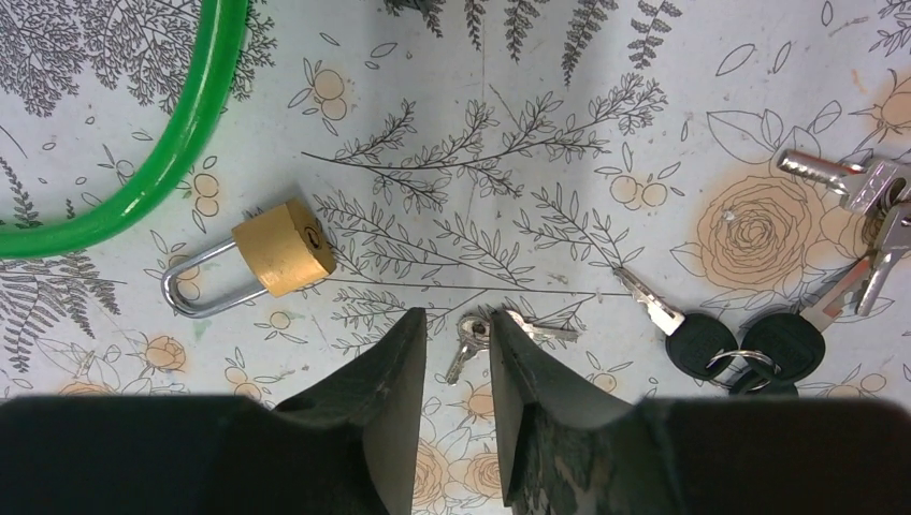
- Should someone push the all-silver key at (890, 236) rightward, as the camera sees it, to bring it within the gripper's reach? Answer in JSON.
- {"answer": "no"}
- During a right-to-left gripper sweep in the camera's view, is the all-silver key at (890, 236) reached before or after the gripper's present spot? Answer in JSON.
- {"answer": "before"}
